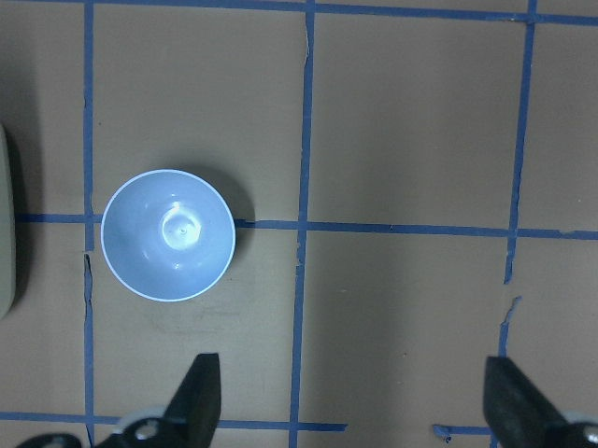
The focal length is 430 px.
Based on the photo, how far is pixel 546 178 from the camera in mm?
493

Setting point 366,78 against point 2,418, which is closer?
point 366,78

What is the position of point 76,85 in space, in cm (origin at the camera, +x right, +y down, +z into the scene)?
(-25.2, -15.7, 48.4)

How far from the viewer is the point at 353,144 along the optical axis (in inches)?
19.30

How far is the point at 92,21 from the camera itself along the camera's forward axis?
47.7 cm

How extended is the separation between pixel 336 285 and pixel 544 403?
0.39 m

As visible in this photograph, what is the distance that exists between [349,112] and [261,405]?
360mm

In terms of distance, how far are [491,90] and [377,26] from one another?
14.6 centimetres

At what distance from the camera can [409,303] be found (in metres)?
0.51

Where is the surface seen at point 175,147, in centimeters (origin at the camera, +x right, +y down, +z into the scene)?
(-14.3, -8.9, 49.2)

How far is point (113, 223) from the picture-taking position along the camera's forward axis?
1.489ft

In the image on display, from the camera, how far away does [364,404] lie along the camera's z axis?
0.52 m

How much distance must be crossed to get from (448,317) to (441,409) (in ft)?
0.37

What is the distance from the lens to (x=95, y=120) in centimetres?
48.8

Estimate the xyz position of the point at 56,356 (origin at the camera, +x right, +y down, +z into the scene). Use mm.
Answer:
(-291, 155, 513)

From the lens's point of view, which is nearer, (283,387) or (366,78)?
(366,78)

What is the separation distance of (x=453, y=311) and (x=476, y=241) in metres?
0.09

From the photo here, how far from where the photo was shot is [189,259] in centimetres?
49.6

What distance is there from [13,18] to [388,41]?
16.37 inches

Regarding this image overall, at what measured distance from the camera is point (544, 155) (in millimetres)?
491
